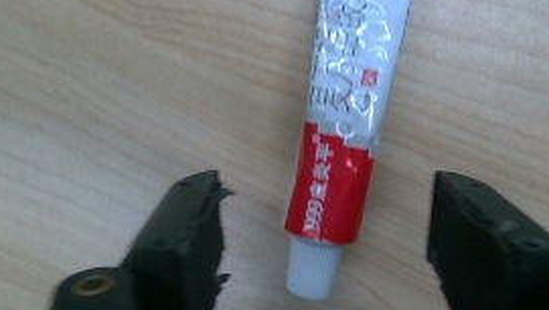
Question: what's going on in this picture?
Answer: a silver and red tube with a pale cap is lying on a light wood-grain surface, with dark gripper fingers on either side of it.

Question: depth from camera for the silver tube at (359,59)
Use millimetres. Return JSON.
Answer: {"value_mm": 105}

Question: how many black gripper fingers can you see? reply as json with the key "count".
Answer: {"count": 2}

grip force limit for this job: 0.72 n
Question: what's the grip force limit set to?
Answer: 0.72 n

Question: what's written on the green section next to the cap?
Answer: that section is red, not green, and it has white characters on it.

